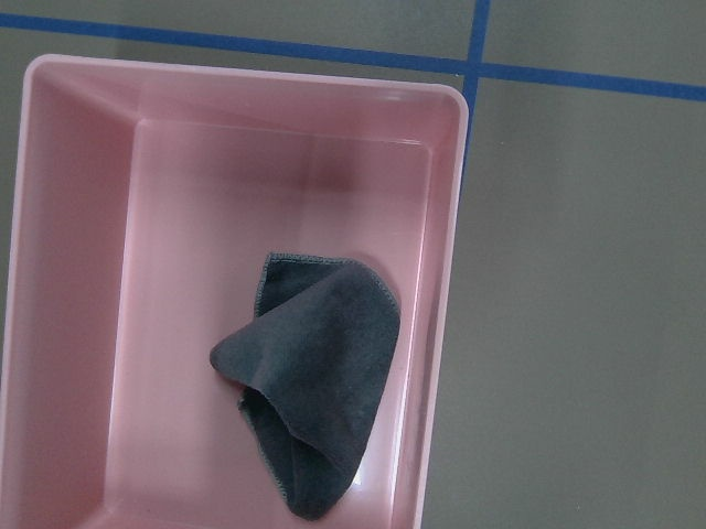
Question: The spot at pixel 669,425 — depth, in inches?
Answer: Roughly 14.2 inches.

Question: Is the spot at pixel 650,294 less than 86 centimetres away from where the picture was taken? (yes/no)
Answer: Yes.

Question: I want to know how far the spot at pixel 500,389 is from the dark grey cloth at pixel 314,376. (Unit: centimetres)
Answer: Roughly 13.8 centimetres.

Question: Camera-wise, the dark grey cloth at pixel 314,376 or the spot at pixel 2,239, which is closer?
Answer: The dark grey cloth at pixel 314,376.

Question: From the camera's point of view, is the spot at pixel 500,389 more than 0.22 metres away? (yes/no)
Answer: Yes.

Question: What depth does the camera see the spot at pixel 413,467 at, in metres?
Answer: Roughly 0.305 metres.

